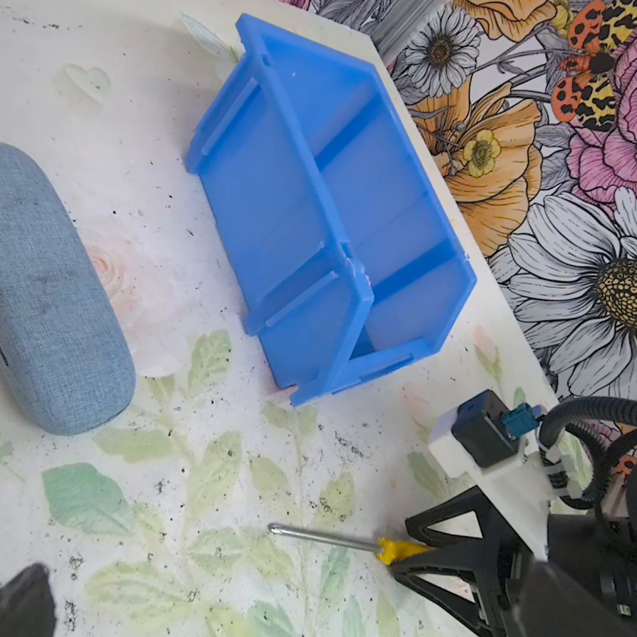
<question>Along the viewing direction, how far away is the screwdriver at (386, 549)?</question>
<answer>approx. 357 mm</answer>
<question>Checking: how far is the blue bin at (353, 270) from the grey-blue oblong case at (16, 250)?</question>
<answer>approx. 183 mm</answer>
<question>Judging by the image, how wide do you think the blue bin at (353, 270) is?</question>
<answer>approx. 178 mm</answer>
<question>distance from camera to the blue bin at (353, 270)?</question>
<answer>approx. 285 mm</answer>
